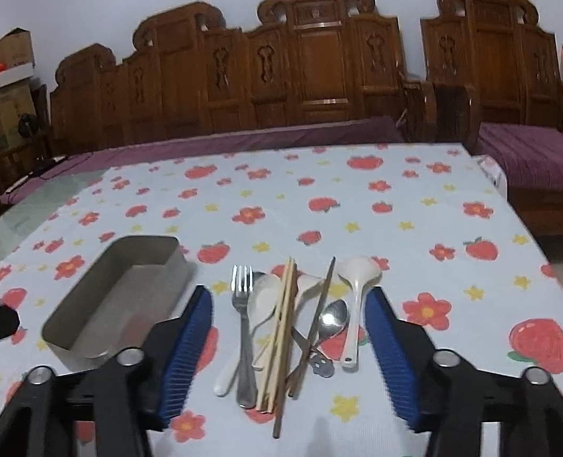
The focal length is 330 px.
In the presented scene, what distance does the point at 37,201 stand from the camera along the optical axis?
32.62 inches

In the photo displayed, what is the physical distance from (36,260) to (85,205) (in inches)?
8.89

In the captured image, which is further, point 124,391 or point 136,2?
point 136,2

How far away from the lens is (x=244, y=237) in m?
0.503

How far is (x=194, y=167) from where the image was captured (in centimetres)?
80.5

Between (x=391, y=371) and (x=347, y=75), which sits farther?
(x=347, y=75)

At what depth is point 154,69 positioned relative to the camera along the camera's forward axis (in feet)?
4.779

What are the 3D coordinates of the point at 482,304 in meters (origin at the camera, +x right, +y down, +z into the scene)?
(0.228, 0.089, 0.315)

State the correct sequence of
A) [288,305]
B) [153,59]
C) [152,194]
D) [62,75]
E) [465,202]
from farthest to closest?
[62,75] → [153,59] → [152,194] → [465,202] → [288,305]

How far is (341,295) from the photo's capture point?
0.372 meters

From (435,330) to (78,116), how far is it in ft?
6.945

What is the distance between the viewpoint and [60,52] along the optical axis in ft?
5.055

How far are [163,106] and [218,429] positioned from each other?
159.2cm

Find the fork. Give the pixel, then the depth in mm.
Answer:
[243,322], 355 mm

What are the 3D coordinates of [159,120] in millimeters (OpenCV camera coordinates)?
(-636, -553, 1540)

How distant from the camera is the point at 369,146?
0.758 metres

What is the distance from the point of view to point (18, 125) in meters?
1.474

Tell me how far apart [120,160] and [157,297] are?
126.7cm
